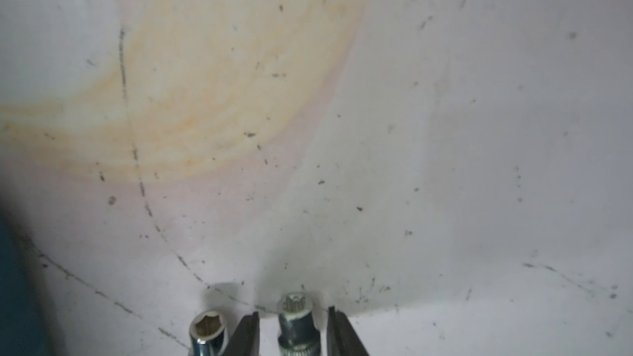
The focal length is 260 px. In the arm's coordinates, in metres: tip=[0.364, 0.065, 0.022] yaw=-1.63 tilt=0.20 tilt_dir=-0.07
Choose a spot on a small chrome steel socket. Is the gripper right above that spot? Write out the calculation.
Small chrome steel socket: pixel (300, 349)
Spot straight below the gripper: (291, 329)
Gap right in the picture ≈ 0.003 m
Gap up in the picture ≈ -0.003 m
Picture right, in the arm's axes = (cos(yaw), sin(yaw)) = (cos(-1.63), sin(-1.63)) = (-0.059, -0.998)
Picture up, in the arm's axes = (-sin(yaw), cos(yaw)) = (0.998, -0.059)
Move = gap right * picture right + gap up * picture up = 0.003 * (-0.059, -0.998) + (-0.003) * (0.998, -0.059) = (-0.003, -0.003) m
Goal = tip + move = (0.364, 0.065) + (-0.003, -0.003) = (0.361, 0.062) m
Length of the move = sqrt((-0.003)^2 + (-0.003)^2) = 0.004 m
Lined up (within 0.02 m)? 0.004 < 0.02, so yes
